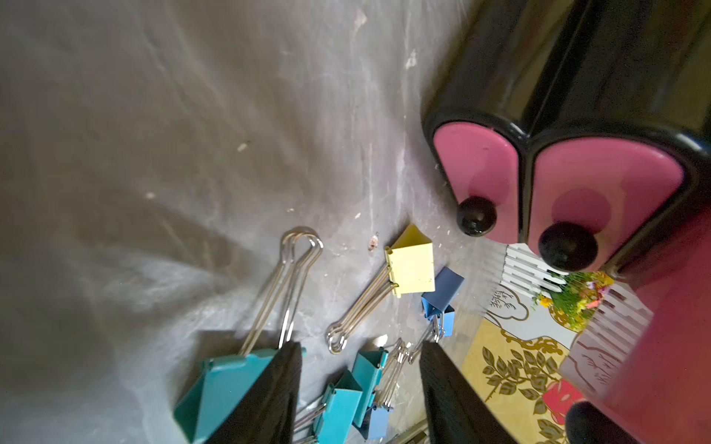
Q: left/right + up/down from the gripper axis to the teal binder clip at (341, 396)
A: It's 1.1 cm left and 9.8 cm down.
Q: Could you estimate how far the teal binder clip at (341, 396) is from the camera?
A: About 17.5 cm.
